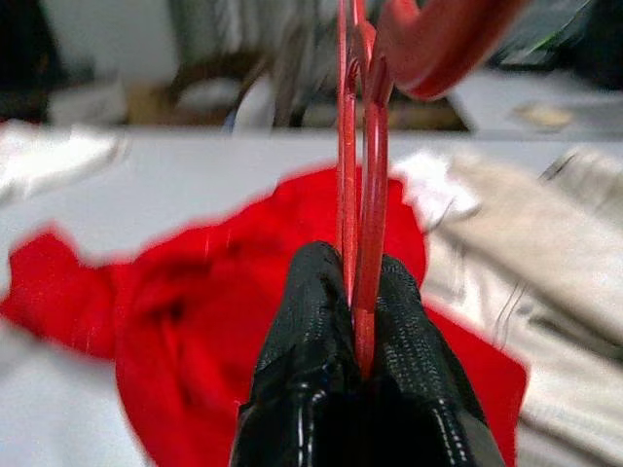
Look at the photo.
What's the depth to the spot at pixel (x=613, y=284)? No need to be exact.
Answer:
About 10 inches.
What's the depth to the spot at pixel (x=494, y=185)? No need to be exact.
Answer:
About 16 inches.
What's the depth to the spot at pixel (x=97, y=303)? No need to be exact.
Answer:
About 11 inches.
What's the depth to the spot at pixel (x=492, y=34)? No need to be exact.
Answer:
About 2 inches.
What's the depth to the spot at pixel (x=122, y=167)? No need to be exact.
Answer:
About 25 inches.
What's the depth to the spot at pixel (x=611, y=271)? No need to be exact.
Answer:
About 11 inches.
